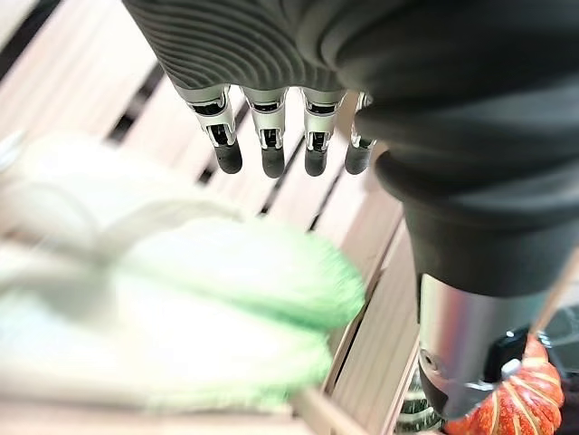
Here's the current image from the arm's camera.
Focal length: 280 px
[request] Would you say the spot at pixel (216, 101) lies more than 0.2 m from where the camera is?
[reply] no
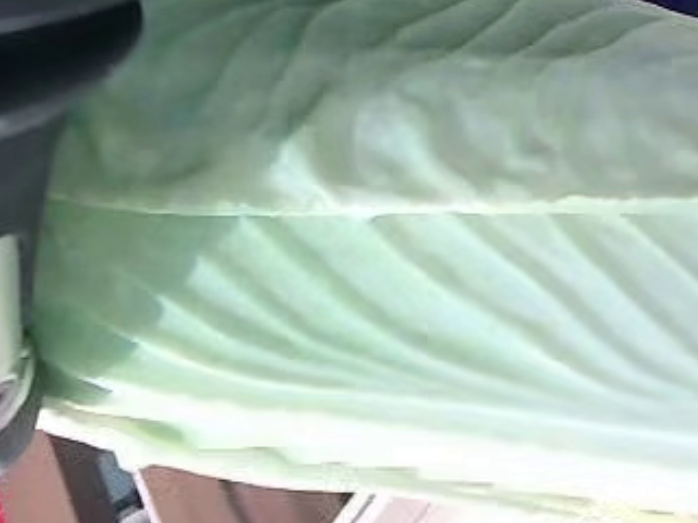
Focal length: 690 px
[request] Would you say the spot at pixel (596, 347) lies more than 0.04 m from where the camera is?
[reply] yes
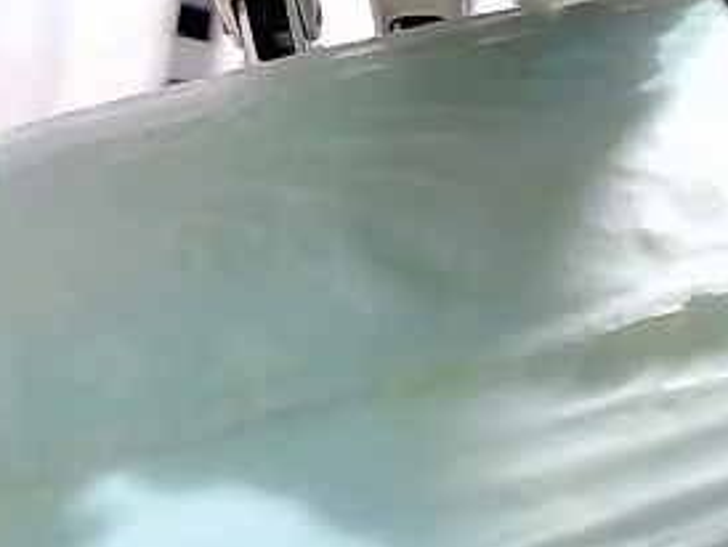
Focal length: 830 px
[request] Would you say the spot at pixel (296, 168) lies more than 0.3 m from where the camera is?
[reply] no
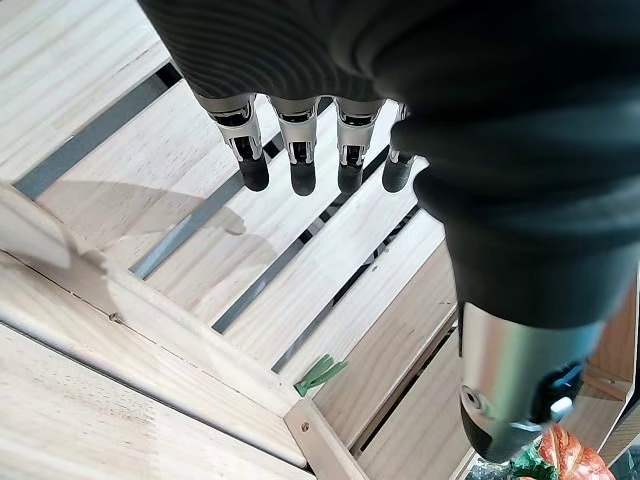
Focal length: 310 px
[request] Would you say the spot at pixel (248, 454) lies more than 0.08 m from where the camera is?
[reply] yes
